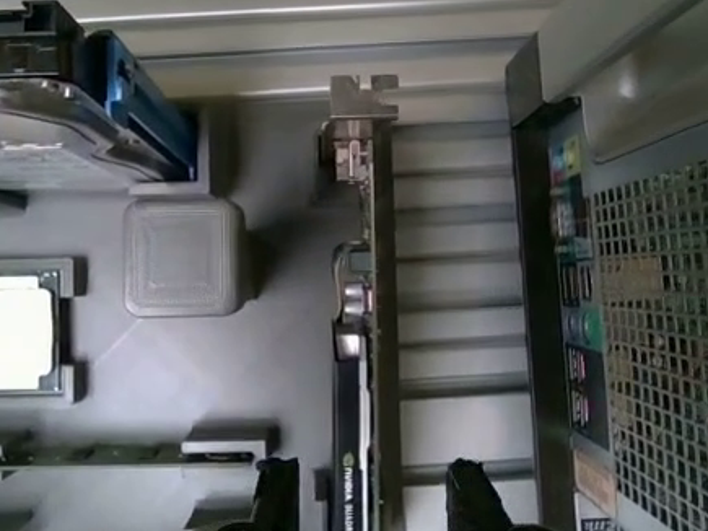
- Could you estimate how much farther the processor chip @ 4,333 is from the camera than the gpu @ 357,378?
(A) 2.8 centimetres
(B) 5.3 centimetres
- B
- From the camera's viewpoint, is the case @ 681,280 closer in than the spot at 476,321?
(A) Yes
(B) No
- A
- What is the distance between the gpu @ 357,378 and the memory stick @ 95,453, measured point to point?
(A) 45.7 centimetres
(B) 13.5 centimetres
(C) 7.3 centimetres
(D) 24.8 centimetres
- B
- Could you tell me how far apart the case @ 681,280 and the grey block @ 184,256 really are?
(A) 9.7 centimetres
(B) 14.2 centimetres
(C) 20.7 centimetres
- B
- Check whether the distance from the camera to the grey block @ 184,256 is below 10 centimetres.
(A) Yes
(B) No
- B
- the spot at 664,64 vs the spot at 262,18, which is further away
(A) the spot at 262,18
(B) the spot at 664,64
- A
